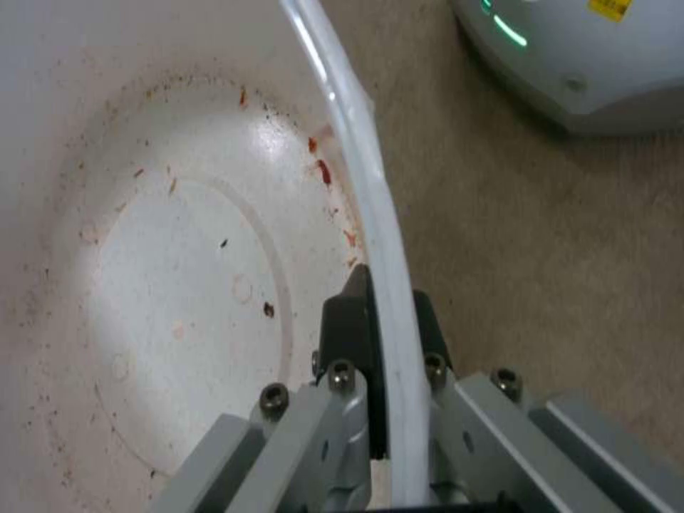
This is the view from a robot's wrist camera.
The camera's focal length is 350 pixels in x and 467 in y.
> Estimate the camera's range to pixel (125, 314). Use cm.
approx. 20.0 centimeters
> How far off is pixel (613, 121) from whoever took this picture? Use cm.
approx. 51.7 centimeters
> I'm trying to figure out if pixel (142, 303) or pixel (524, 123) is closer to the camera. Which?
pixel (142, 303)
> Tell me the distance from the viewpoint to pixel (534, 312). Use cm.
approx. 63.1 centimeters
